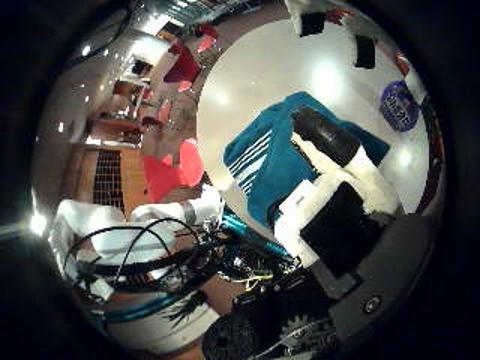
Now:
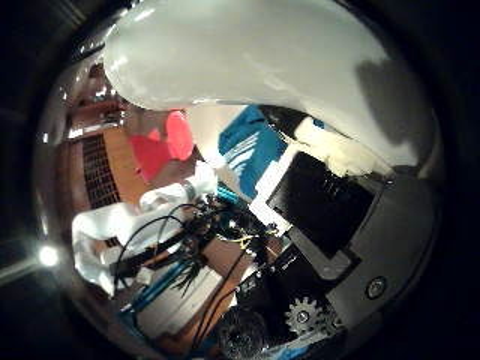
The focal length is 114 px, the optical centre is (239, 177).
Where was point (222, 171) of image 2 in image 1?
[229, 193]
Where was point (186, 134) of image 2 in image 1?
[197, 161]
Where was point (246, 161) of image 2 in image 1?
[256, 172]
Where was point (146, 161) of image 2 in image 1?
[153, 181]
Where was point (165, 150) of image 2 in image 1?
[175, 175]
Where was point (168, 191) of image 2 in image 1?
[164, 208]
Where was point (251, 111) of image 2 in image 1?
[262, 120]
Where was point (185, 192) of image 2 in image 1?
[183, 214]
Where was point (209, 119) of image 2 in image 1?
[219, 137]
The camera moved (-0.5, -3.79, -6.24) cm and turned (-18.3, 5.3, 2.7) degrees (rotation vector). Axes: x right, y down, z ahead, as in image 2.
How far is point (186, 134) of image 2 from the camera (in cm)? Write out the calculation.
Match in image 1: (197, 161)
Lens distortion: too large to triangulate
Depth by eye ≈ 93.7 cm
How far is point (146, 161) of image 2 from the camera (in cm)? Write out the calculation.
Match in image 1: (153, 181)
Lens distortion: too large to triangulate
Depth by eye ≈ 84.1 cm
